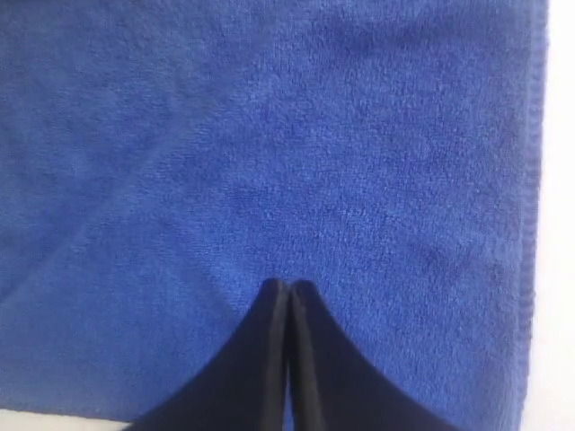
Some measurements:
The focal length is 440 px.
Give me the depth of the cloth @ (270, 135). Reply in plain English.
Measured from the camera, the cloth @ (270, 135) is 19.3 cm away.
Which is closer to where the photo was taken from, the surface at (413, 306) or the surface at (278, 417)? Reply in plain English.
Weighing the surface at (413, 306) against the surface at (278, 417) for camera distance, the nearer is the surface at (278, 417).
how far the surface at (278, 417) from the cloth @ (270, 135)
Reply in plain English.
The real-world distance between the surface at (278, 417) and the cloth @ (270, 135) is approximately 14.4 cm.
what is distance between the surface at (30, 109) and the surface at (419, 250)
Reply in plain English.
In the real scene, the surface at (30, 109) and the surface at (419, 250) are separated by 19.4 cm, point to point.
What's farther from the viewpoint: the surface at (419, 250) or the surface at (30, 109)? Reply in plain English.
Given the surface at (419, 250) and the surface at (30, 109), the farther one from the lens is the surface at (30, 109).
